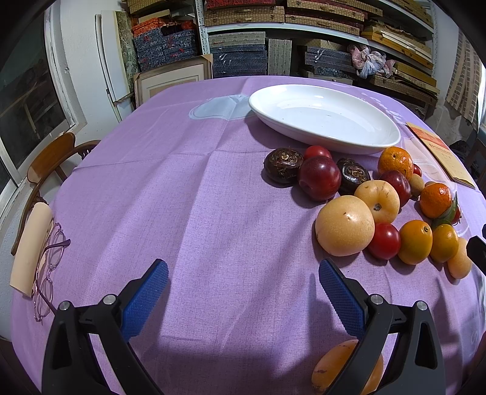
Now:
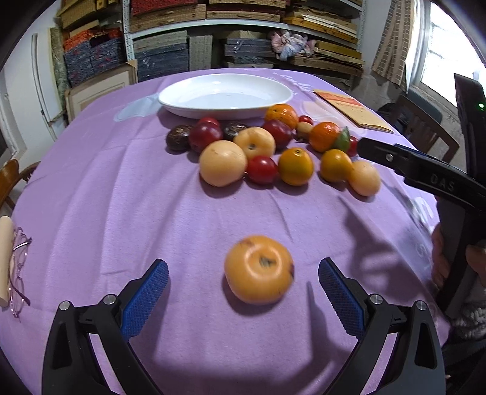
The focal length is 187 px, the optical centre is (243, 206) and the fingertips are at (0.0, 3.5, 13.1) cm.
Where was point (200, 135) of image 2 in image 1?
[318, 176]
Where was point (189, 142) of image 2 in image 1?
[299, 178]
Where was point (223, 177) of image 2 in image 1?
[347, 249]
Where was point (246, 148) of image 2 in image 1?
[372, 209]
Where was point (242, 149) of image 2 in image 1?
[371, 213]
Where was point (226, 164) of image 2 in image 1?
[357, 236]
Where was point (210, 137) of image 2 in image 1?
[329, 181]
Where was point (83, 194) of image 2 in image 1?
[142, 210]
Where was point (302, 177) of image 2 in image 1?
[420, 258]
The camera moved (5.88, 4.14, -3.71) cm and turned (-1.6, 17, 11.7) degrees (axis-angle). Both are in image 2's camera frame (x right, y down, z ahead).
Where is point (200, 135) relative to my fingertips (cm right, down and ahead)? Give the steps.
Same point in image 1: (318, 176)
Lens distortion: too large to triangulate
Estimated depth ≈ 19.4 cm
Right of the camera ≈ -4.8 cm
Down from the camera ≈ -7.9 cm
From the fingertips = (right, down, depth) - fingertips = (-4.8, -7.9, 19.4) - (0.0, 3.5, 13.1) = (-4.8, -11.4, 6.3) cm
Between the fingers? no
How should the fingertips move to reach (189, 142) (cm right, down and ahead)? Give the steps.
Same point in image 1: (299, 178)
Lens distortion: too large to triangulate
Estimated depth ≈ 20.0 cm
Right of the camera ≈ -6.2 cm
Down from the camera ≈ -7.5 cm
From the fingertips = (right, down, depth) - fingertips = (-6.2, -7.5, 20.0) - (0.0, 3.5, 13.1) = (-6.2, -11.0, 6.9) cm
Between the fingers? no
